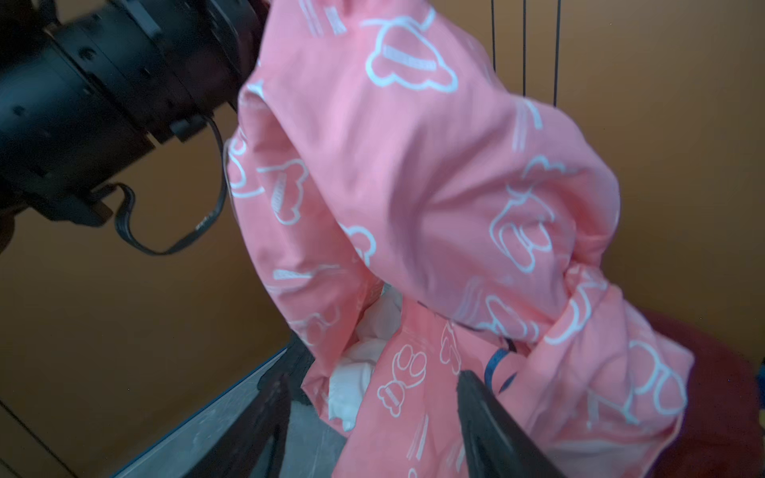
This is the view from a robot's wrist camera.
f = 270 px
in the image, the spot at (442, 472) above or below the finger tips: below
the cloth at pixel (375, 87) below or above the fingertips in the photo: above
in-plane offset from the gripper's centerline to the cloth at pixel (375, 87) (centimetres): right 0.2, up 8.7
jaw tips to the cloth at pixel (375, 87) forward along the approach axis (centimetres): 5.5
